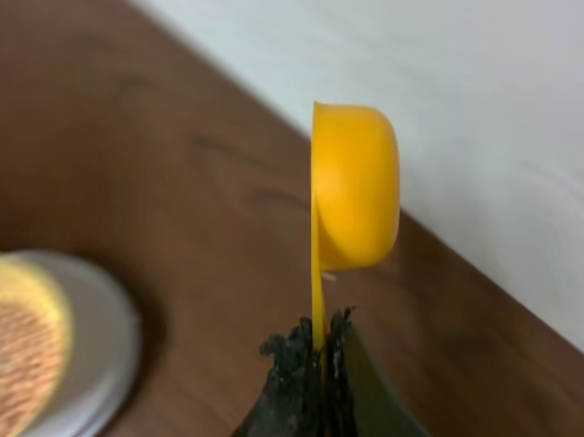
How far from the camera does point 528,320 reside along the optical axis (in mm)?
398

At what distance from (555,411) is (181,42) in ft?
1.865

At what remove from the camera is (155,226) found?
0.377m

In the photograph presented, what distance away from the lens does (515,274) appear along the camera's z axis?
390 millimetres

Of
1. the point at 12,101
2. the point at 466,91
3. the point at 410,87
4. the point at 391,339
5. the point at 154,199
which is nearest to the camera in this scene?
the point at 466,91

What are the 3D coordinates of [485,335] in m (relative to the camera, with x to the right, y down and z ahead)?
(0.190, 0.115, 0.380)

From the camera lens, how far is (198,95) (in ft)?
1.537

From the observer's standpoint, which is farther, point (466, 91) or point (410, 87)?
point (410, 87)

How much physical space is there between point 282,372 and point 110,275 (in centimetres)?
31.0

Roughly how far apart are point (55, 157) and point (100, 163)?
40 millimetres

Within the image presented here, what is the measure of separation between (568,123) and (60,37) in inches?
20.79

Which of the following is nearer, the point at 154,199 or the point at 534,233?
the point at 534,233

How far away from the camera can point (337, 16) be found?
0.337m

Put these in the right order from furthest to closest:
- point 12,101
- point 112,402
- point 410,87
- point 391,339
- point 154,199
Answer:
point 12,101 → point 154,199 → point 391,339 → point 410,87 → point 112,402

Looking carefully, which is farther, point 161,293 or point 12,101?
point 12,101

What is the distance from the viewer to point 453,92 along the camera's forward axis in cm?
31.3

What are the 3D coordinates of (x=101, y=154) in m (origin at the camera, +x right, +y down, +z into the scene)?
(-0.188, -0.064, 0.405)

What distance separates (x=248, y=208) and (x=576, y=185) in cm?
28.5

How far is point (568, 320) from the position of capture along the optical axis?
385mm

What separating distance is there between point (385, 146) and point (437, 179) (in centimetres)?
26.9

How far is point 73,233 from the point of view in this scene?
1.180ft

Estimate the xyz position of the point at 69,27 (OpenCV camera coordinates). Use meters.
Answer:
(-0.264, -0.228, 0.485)

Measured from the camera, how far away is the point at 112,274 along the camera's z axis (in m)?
0.348
